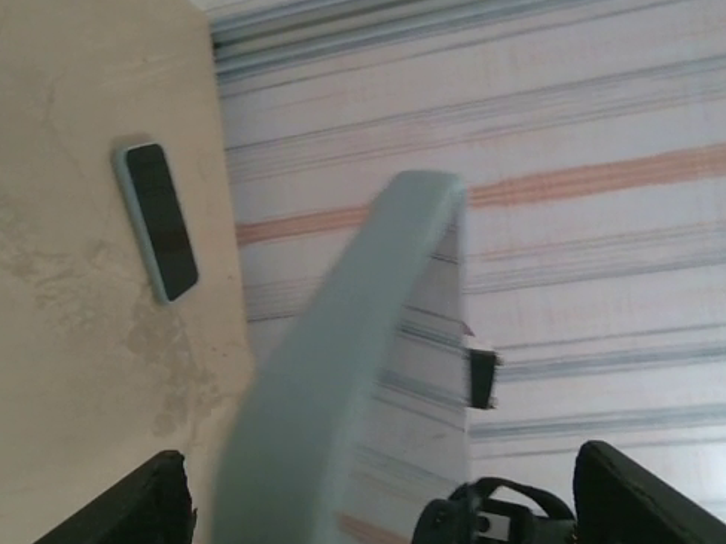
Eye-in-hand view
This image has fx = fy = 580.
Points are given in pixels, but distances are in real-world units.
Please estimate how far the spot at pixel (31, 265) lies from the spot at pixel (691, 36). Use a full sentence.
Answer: The distance of the spot at pixel (31, 265) from the spot at pixel (691, 36) is about 725 mm.
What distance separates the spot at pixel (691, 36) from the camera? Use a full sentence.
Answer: The camera sees the spot at pixel (691, 36) at a depth of 670 mm.
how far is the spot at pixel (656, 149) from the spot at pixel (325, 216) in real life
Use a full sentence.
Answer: The distance separating the spot at pixel (325, 216) and the spot at pixel (656, 149) is roughly 419 mm.
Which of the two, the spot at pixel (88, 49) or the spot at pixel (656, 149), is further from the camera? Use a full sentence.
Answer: Checking the spot at pixel (88, 49) against the spot at pixel (656, 149), the farther from the camera turns out to be the spot at pixel (656, 149).
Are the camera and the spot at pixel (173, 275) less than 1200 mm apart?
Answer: yes
